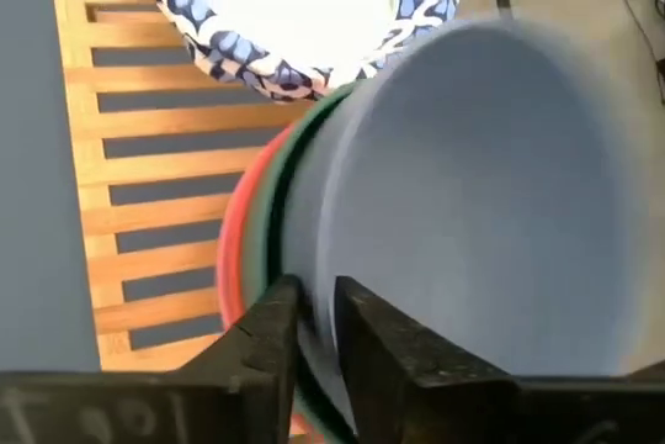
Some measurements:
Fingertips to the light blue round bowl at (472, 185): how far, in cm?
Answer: 9
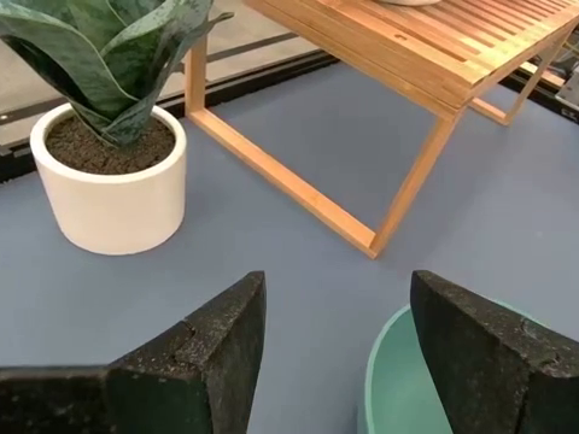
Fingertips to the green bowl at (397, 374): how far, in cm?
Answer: 16
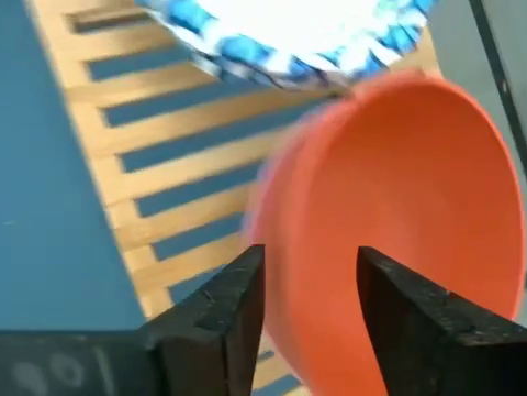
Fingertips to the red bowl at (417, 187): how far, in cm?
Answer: 11
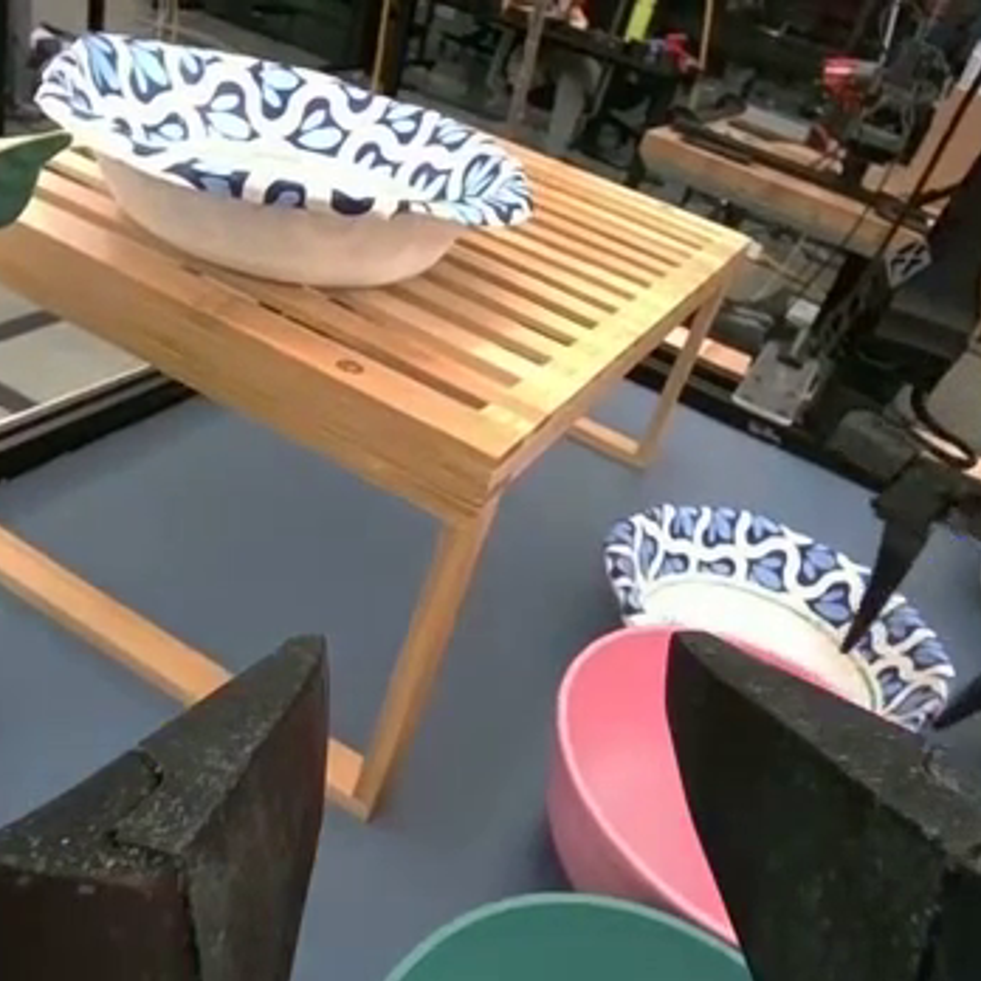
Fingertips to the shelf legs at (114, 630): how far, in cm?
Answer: 30
